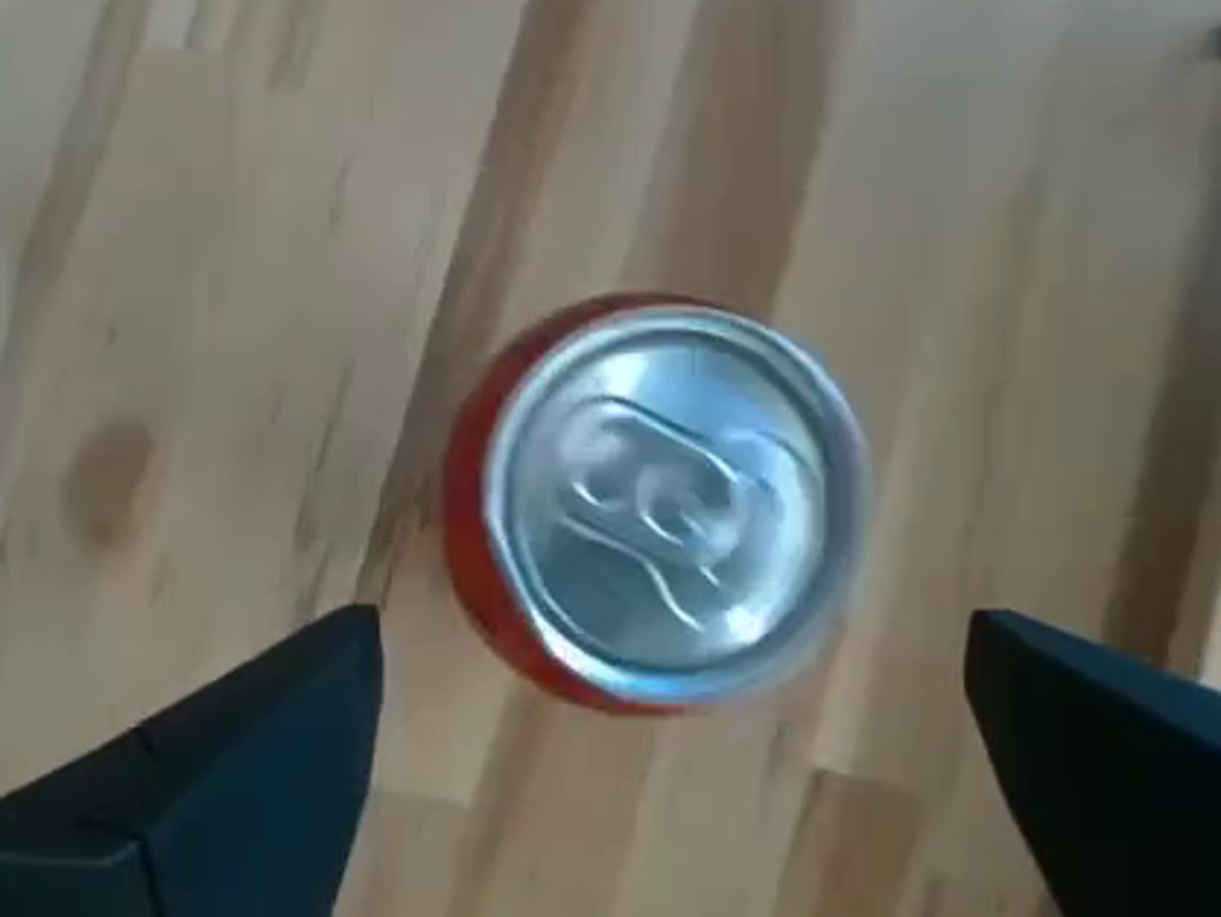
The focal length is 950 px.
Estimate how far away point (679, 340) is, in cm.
13.3
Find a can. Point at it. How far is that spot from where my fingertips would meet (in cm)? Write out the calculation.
Where the fingertips would meet: pixel (699, 649), depth ≈ 10.9 cm
Can: pixel (658, 462), depth ≈ 13.0 cm
Ahead = object depth - fingertip depth = 13.0 - 10.9 = 2.1 cm
Right of the fingertips ≈ -0.4 cm
Down from the fingertips ≈ -2.2 cm
Distance = √(ahead² + right² + down²) = √(2.1² + (-0.4)² + (-2.2)²) = 3.1 cm
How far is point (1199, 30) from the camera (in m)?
0.29
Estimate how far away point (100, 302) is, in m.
0.23
